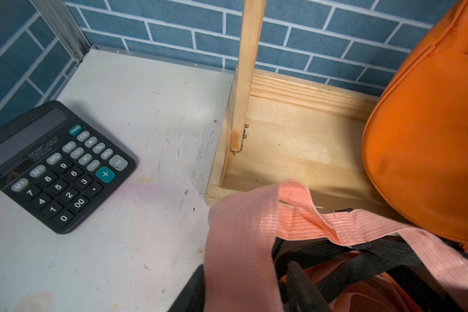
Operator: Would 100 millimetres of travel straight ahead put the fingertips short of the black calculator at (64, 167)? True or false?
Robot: true
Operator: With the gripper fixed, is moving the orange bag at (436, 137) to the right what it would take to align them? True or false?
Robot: false
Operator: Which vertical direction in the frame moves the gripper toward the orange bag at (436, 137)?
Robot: up
